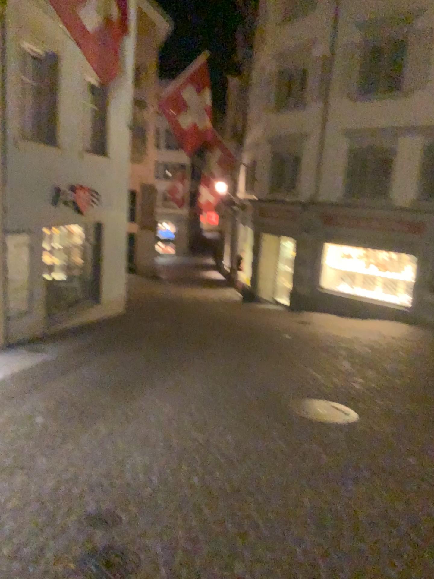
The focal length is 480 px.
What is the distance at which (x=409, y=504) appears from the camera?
328 centimetres

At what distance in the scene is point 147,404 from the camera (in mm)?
4941

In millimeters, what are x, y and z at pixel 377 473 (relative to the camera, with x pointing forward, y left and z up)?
(3768, -1255, -1474)

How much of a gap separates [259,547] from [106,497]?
1.05 m

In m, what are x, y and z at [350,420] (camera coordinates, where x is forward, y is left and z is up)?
(4.86, -1.35, -1.38)

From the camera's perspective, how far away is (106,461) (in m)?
3.66

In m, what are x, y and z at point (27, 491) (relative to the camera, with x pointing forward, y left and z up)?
(3.13, 1.22, -1.34)

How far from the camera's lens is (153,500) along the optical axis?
3.12m

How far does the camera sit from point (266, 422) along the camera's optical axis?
183 inches

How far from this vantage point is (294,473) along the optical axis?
3.67 meters

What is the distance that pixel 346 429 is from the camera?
15.2ft

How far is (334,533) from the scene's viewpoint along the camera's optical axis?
2.85 meters

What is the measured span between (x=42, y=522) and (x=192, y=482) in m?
1.04

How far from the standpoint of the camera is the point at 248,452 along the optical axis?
3992mm
